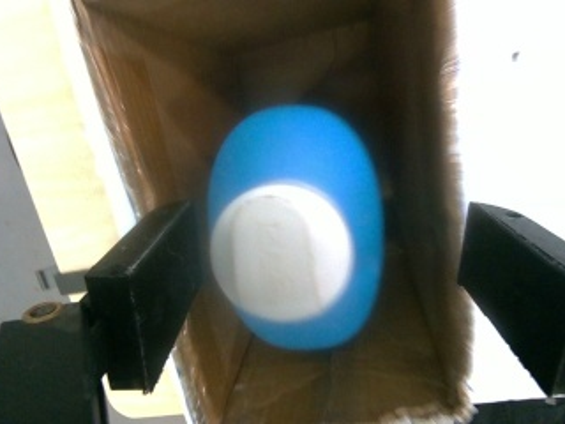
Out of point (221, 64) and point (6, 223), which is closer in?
point (221, 64)

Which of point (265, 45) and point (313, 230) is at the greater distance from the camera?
point (265, 45)

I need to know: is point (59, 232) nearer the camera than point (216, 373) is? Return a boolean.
false

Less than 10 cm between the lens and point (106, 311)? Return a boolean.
true

